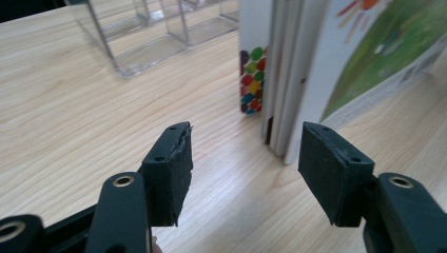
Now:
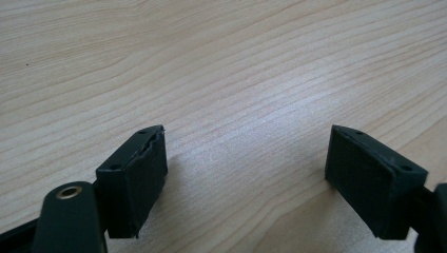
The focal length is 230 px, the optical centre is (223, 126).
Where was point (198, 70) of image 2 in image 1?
[61, 177]
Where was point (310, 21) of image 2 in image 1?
[165, 113]
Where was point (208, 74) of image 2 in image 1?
[68, 179]
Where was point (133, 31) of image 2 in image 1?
[10, 151]
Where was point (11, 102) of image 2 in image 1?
out of view
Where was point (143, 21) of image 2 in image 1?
[22, 140]
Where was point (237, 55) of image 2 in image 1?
[98, 156]
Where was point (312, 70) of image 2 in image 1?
hidden
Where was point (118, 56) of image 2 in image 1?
out of view
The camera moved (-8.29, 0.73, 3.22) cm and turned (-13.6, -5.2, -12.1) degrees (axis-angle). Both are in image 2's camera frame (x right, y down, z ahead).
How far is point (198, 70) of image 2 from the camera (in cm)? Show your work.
In image 1: (61, 177)
Lens distortion: small
Without the rotation = (61, 177) rotated by (13.6, 5.2, 12.1) degrees = (90, 90)
Parallax in x = 90 − 198 = -108 px
Pixels from centre = 90 − 223 = -133 px
Depth = (focal length × move right − pixels from centre × move ahead) ÷ parallax = (230 × (-8.29) − (-133) × 3.22) ÷ (-108) = (-1906.7 − (-428.26)) ÷ (-108) = -1478.44 ÷ (-108) = 13.7 cm
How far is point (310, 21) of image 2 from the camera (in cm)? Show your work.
In image 1: (165, 113)
Lens distortion: small
Without the rotation = (165, 113) rotated by (13.6, 5.2, 12.1) degrees = (194, 47)
Parallax in x = 194 − 310 = -116 px
Pixels from centre = 194 − 223 = -29 px
Depth = (focal length × move right − pixels from centre × move ahead) ÷ parallax = (230 × (-8.29) − (-29) × 3.22) ÷ (-116) = (-1906.7 − (-93.38)) ÷ (-116) = -1813.32 ÷ (-116) = 15.6 cm
